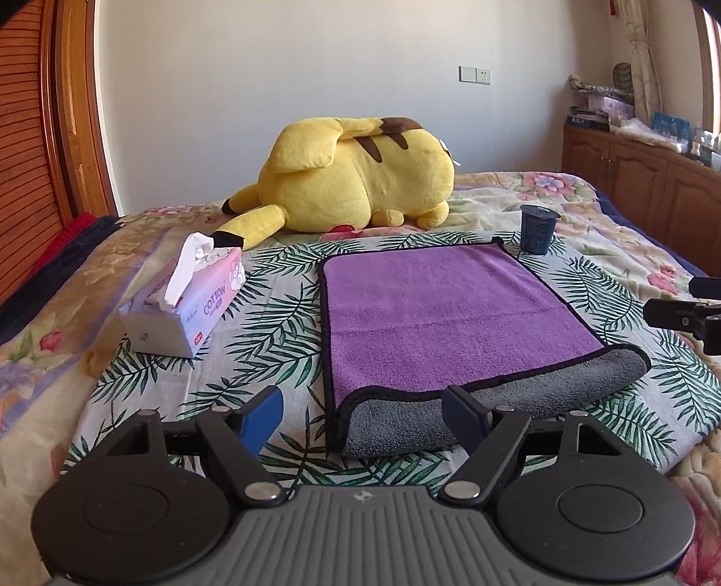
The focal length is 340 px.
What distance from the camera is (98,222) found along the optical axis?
0.635 m

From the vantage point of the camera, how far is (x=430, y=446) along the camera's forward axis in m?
0.201

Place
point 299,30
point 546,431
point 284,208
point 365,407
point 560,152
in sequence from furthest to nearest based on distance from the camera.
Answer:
point 560,152, point 299,30, point 284,208, point 365,407, point 546,431

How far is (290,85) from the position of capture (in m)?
1.298

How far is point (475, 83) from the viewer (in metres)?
1.352

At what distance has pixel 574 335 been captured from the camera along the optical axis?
0.293 m

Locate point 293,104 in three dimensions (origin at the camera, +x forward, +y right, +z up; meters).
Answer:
(1.347, -0.305, 0.860)

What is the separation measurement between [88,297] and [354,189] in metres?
0.483

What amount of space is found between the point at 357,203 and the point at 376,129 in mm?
153

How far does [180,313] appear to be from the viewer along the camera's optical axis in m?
0.270

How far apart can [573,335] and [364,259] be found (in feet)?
0.916

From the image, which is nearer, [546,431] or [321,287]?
[546,431]

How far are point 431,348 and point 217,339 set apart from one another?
210mm

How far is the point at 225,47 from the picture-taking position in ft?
3.771

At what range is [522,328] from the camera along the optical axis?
1.010 feet

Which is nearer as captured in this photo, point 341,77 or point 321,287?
point 321,287

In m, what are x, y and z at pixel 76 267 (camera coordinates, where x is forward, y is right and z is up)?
(0.469, -0.535, 0.058)

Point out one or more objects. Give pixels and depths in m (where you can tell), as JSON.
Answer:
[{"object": "yellow plush toy", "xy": [357, 180], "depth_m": 0.581}, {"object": "bed", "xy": [625, 217]}, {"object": "dark cup", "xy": [539, 229], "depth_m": 0.449}, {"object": "towel", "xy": [435, 308], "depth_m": 0.346}, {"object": "tissue box", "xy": [189, 303], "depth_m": 0.285}]
